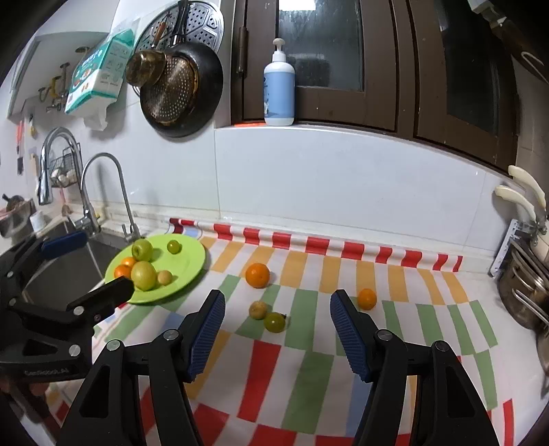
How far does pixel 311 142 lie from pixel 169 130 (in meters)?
0.303

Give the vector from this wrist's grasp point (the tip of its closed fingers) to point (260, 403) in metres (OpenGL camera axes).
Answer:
(-0.020, -0.147, -0.049)

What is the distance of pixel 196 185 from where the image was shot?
0.459m

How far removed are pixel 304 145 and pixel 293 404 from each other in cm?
39.7

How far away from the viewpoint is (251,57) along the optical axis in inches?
13.52

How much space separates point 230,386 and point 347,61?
23.17 inches

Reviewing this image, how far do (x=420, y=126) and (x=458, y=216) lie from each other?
21.1 cm

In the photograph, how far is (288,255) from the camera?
431 millimetres

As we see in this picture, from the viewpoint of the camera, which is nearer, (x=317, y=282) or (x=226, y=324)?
(x=226, y=324)

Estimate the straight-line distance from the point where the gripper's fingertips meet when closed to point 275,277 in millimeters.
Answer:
247

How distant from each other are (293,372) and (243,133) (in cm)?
40.7

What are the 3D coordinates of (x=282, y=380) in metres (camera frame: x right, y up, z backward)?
(0.005, -0.168, -0.205)

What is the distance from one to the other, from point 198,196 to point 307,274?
30.8cm

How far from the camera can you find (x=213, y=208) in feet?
1.569

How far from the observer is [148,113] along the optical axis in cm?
34.9

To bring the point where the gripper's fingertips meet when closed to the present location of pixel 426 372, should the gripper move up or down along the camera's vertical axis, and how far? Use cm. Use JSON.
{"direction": "down", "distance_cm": 1.7}

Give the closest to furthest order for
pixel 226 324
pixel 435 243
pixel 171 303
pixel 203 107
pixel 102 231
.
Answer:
pixel 226 324
pixel 171 303
pixel 203 107
pixel 435 243
pixel 102 231

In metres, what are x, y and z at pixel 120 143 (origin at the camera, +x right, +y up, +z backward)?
(-0.463, 0.273, -0.450)

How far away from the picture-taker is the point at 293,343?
25.4 centimetres

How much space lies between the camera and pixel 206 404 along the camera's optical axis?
0.170 metres

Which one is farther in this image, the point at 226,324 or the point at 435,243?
the point at 435,243

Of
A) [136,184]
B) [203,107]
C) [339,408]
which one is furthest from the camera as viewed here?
[136,184]

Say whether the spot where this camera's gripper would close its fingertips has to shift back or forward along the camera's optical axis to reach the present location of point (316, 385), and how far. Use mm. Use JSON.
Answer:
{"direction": "forward", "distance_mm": 69}

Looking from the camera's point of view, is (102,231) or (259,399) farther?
(102,231)

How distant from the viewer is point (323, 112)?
0.380 m

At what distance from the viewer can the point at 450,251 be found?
36.3cm

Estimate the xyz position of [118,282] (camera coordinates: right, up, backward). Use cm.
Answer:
(-10.2, -3.0, -10.5)
